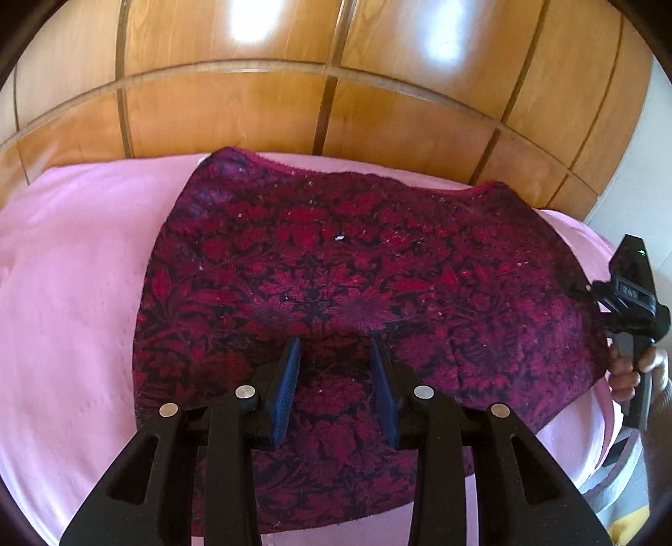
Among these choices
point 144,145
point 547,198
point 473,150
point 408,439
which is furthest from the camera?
point 547,198

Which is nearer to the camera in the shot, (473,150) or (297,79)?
(297,79)

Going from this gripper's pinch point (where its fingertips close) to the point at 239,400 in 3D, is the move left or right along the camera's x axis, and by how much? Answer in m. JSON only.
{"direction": "left", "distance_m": 0.031}

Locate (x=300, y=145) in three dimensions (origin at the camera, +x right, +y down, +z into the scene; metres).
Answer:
(-0.066, -0.239, 0.425)

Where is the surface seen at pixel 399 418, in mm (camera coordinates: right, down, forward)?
(20, 45, 71)

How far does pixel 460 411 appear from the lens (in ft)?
0.221

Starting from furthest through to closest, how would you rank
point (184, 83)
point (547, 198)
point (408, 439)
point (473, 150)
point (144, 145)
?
point (547, 198)
point (473, 150)
point (144, 145)
point (184, 83)
point (408, 439)

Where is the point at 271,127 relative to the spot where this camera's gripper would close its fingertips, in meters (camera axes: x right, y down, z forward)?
(-0.114, -0.297, 0.259)

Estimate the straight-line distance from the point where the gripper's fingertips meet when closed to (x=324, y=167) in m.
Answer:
0.310

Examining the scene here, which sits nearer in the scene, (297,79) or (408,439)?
(408,439)

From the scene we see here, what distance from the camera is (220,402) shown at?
0.071 m

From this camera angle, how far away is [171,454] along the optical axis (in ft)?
0.153

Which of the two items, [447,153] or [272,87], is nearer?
[272,87]

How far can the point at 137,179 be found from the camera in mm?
268

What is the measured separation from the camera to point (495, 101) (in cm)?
36.9

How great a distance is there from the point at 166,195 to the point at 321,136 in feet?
0.955

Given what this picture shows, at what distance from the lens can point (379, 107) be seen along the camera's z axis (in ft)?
1.274

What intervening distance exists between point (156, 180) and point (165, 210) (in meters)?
0.083

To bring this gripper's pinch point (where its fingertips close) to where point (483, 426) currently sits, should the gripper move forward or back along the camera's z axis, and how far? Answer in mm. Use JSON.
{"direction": "back", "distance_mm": 68}

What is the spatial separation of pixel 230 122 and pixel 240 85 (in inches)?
2.81

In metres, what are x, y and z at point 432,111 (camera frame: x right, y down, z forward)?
(0.186, -0.319, 0.399)

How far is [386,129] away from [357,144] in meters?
0.065

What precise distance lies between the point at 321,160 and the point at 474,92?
34.9 centimetres

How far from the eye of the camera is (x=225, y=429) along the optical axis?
5.9cm

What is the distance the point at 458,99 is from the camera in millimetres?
374

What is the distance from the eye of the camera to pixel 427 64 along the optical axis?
321mm

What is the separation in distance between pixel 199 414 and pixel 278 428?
28 millimetres
